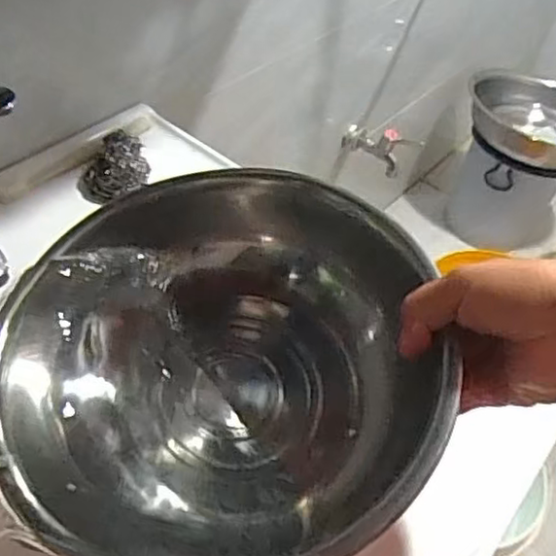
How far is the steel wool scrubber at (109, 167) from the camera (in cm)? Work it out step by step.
Edge pixels: (77, 184), (142, 151)
Real span ≈ 6.7 cm
Span in the image = √((142 - 77)² + (184 - 151)²) = 73 px
Focal length ≈ 660 px
Depth = focal length × real span / span in the image = 660 × 6.7 / 73 = 60.6 cm
